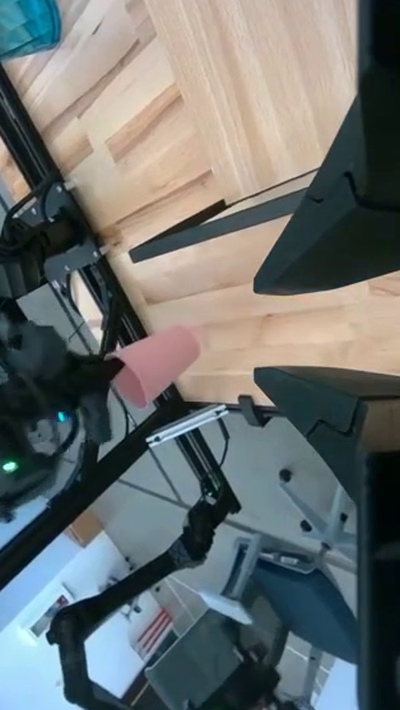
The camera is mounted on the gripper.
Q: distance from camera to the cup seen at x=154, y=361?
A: Depth: 565 mm.
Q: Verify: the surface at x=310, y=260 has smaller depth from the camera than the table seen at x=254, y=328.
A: Yes
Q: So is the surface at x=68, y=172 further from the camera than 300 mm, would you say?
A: Yes
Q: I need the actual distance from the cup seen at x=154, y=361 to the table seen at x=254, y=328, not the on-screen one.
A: Looks like 142 mm.
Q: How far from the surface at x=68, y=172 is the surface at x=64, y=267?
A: Approximately 166 mm.
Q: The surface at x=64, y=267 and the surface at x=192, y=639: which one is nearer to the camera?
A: That would be the surface at x=64, y=267.
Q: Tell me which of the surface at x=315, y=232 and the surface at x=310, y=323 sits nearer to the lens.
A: The surface at x=315, y=232 is the nearer one.
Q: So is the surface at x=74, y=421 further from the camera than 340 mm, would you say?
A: Yes
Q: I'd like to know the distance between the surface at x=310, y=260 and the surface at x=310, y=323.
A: 425 mm
